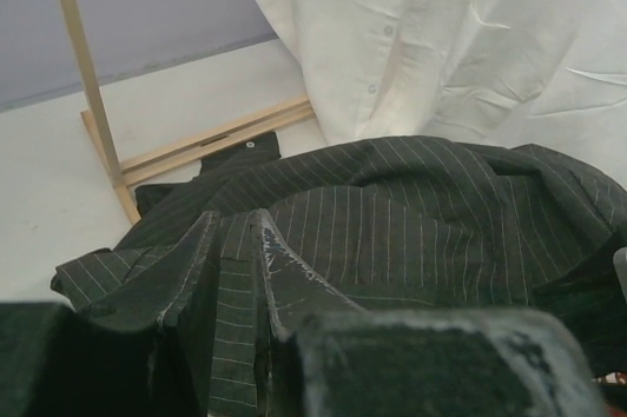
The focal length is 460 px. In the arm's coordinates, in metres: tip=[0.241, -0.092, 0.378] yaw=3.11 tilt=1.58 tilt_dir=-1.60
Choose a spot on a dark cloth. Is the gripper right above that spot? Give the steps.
Dark cloth: pixel (413, 220)
Going straight down, the gripper lands: below the picture
Offset right in the picture ~ 0.136 m
Offset up in the picture ~ 0.110 m
Picture right, in the arm's axes = (cos(yaw), sin(yaw)) = (cos(3.11), sin(3.11)) = (-1.000, 0.032)
Picture up, in the arm's axes = (-sin(yaw), cos(yaw)) = (-0.032, -1.000)
Move = offset right * picture right + offset up * picture up = 0.136 * (-1.000, 0.032) + 0.110 * (-0.032, -1.000) = (-0.140, -0.106) m
Goal = tip + move = (0.241, -0.092) + (-0.140, -0.106) = (0.101, -0.198) m
Distance to move = sqrt((-0.140)**2 + (-0.106)**2) = 0.176 m
Lined up (within 0.02 m)? 0.176 >= 0.02, so no
